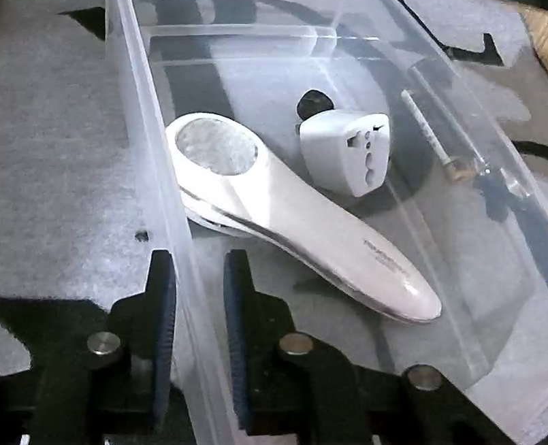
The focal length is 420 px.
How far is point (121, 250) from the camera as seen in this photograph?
17.3cm

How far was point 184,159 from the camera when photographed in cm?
15.9

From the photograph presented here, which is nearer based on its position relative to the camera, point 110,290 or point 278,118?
point 110,290

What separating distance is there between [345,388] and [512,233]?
149 mm

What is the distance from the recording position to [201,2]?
0.220m

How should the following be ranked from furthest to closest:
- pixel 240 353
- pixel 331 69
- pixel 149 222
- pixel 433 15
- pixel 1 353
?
pixel 433 15, pixel 331 69, pixel 149 222, pixel 1 353, pixel 240 353

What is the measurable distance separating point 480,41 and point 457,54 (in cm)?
7.2

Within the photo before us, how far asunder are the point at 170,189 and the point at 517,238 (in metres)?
0.160

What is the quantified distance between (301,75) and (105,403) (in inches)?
9.64

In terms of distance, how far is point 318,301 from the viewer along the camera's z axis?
7.48 inches

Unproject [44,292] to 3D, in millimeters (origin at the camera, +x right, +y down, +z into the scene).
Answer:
(-92, 32, 152)

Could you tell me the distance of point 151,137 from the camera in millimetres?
116

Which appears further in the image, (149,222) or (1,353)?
(149,222)

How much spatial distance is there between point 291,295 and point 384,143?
86mm

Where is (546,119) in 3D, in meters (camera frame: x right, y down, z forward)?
(0.286, -0.090, 0.355)

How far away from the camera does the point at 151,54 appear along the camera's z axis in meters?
0.232

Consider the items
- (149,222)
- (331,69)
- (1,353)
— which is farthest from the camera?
(331,69)

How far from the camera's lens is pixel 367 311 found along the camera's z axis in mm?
194

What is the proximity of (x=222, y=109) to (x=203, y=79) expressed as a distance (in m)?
0.026

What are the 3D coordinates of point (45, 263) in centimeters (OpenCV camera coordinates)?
(-9.6, 2.0, 15.8)

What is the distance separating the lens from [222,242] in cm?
18.9

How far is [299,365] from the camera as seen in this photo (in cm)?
7.6
